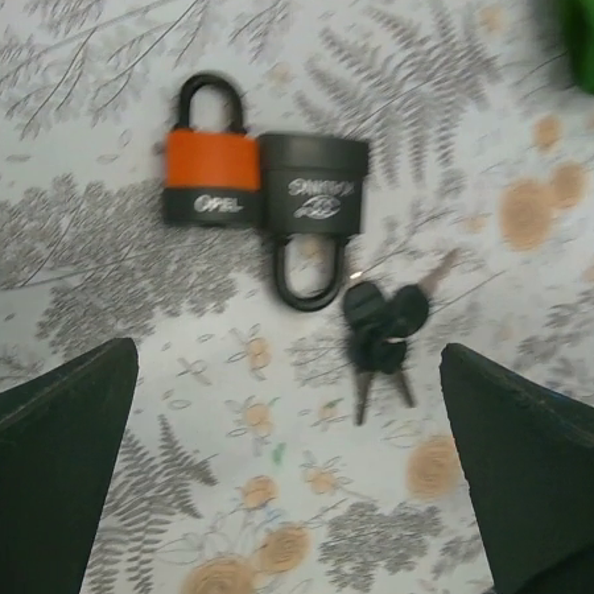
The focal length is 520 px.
### With respect to the black padlock at pixel (313, 201), is the orange-bodied padlock at pixel (210, 168) on the right or the left as seen in the photo?
left

### Determine whether a 20 cm forward translation of the gripper moves the fingertips beyond the point level with the orange-bodied padlock at pixel (210, 168). Reply YES or NO.
YES

### Does 7 cm of forward motion overshoot the black padlock at pixel (313, 201), in terms of where the gripper's fingertips end up? Reply YES or NO.
NO

